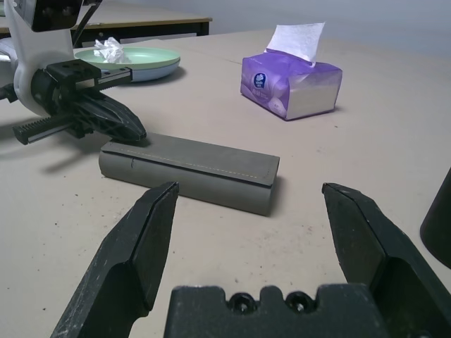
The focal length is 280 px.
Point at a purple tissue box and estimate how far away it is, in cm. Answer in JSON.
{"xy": [294, 89], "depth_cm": 36.4}
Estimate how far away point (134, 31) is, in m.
1.243
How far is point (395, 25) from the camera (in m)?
1.208
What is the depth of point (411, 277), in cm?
7.2
